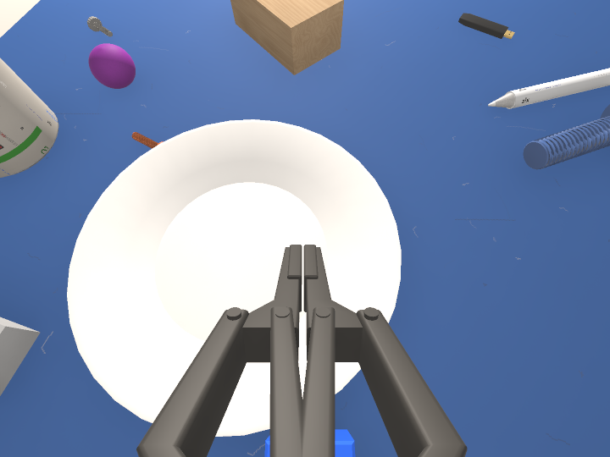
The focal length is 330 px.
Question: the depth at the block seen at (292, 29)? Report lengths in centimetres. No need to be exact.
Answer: 24 cm

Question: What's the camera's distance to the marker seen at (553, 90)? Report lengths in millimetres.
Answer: 250 mm

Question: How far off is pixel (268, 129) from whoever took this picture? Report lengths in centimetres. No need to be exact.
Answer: 23 cm

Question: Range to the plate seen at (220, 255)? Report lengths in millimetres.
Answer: 209 mm

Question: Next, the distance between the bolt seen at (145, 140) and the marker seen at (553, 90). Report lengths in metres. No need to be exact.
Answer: 0.31 m

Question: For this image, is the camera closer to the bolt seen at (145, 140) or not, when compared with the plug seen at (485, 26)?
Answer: Yep

